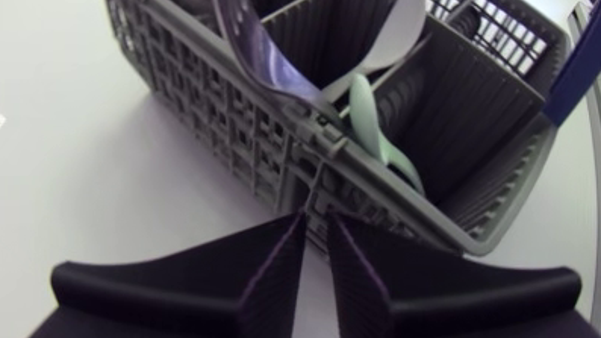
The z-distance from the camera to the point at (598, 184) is 9in.
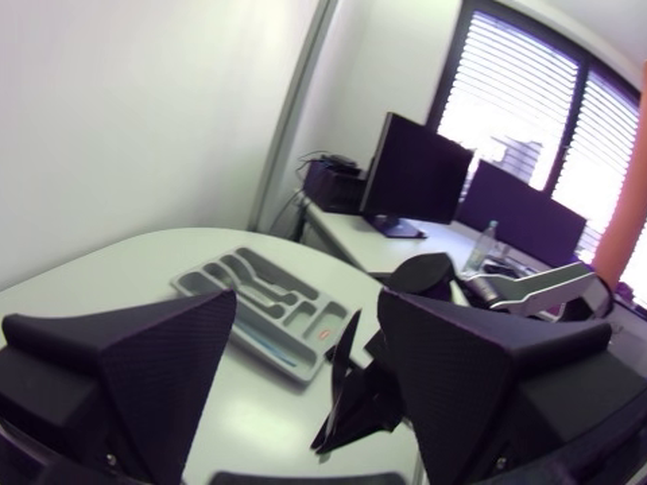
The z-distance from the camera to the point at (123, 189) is 27in.
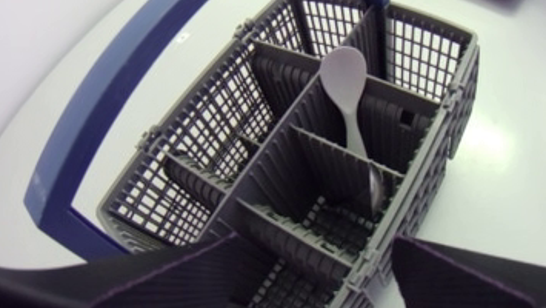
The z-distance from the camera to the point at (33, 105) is 20in.
